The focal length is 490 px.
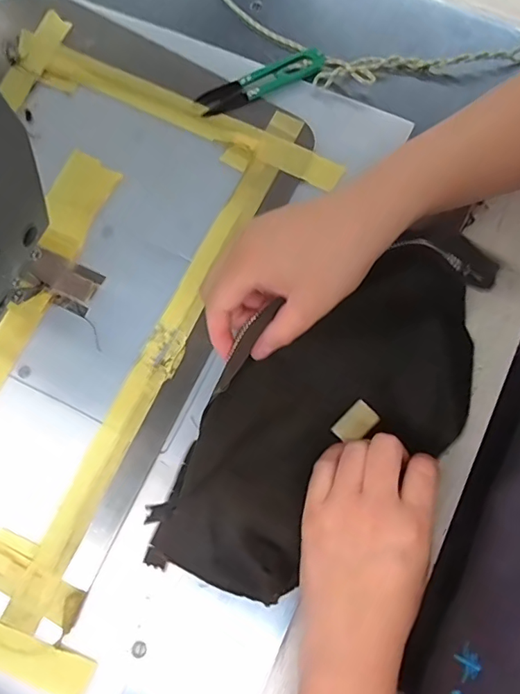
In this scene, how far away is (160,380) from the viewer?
0.342 m

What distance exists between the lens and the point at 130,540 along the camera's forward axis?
0.317 meters

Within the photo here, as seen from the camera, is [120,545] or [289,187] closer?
[120,545]

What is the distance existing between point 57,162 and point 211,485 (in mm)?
277

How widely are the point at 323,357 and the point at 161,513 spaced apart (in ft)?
0.459

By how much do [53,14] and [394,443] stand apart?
17.07 inches

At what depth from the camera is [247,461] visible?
309 millimetres

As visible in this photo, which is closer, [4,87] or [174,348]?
[174,348]

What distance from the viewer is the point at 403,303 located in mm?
333

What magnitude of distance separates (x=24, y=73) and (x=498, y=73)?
0.380 m

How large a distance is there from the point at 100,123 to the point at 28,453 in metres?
0.256

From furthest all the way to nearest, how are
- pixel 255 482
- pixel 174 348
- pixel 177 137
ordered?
pixel 177 137
pixel 174 348
pixel 255 482

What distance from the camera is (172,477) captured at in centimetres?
32.5

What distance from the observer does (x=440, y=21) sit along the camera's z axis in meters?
0.421

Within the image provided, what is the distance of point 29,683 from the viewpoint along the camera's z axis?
11.73 inches

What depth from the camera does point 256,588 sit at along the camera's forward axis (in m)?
0.297

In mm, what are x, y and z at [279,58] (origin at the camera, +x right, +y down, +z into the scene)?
(16, -235, 403)

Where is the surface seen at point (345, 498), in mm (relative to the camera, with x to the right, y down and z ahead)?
(47, 83, 272)

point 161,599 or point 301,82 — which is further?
point 301,82

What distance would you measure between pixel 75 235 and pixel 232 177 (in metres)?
0.125

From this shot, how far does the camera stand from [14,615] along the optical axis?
0.307 m

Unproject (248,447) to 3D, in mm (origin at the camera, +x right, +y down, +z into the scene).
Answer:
(-7, 63, 311)

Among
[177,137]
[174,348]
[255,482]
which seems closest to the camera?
[255,482]
